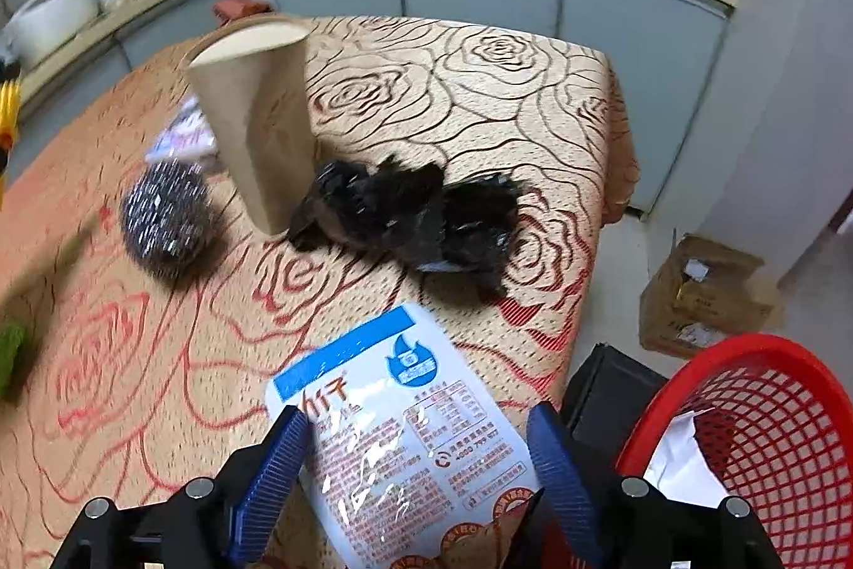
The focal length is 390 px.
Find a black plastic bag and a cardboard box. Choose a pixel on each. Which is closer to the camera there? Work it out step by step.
Black plastic bag: at (457, 226), depth ≈ 12.0 cm
Cardboard box: at (688, 314), depth ≈ 68.8 cm
Depths: 12.0 < 68.8
Answer: black plastic bag
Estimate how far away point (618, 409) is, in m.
0.30
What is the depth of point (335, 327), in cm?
14.1
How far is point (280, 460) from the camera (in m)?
0.09
